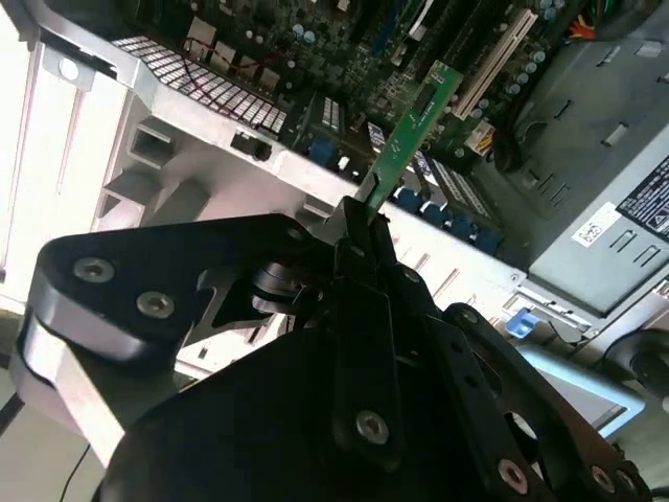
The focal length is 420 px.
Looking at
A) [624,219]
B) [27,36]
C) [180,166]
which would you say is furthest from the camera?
[180,166]

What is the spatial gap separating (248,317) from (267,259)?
0.65 inches

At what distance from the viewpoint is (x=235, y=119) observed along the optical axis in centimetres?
20.2

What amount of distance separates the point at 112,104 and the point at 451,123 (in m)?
0.29

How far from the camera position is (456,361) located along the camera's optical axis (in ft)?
0.29

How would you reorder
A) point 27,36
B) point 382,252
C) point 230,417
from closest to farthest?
point 230,417, point 382,252, point 27,36

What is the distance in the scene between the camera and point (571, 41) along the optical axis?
0.949 ft

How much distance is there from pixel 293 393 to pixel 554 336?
49.9 cm

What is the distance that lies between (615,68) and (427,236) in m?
0.16

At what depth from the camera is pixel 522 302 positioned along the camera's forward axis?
281 millimetres

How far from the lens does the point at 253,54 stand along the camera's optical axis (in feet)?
1.04

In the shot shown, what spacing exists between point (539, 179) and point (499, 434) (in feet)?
0.79

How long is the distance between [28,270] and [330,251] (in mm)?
476

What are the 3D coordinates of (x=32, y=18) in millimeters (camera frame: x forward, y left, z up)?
(191, 140, 107)

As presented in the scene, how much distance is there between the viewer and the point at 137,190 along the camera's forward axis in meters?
0.37

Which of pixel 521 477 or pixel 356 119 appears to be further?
pixel 356 119

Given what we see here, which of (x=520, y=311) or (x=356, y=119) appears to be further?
(x=356, y=119)

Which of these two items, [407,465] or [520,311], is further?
[520,311]

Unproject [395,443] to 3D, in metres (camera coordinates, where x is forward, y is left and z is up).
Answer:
(0.065, -0.010, -0.031)

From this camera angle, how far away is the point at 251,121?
24.7cm

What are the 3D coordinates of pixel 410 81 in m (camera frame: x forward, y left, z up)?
(0.330, -0.062, 0.133)

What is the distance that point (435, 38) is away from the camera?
31.2 centimetres

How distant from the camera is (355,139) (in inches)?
10.47
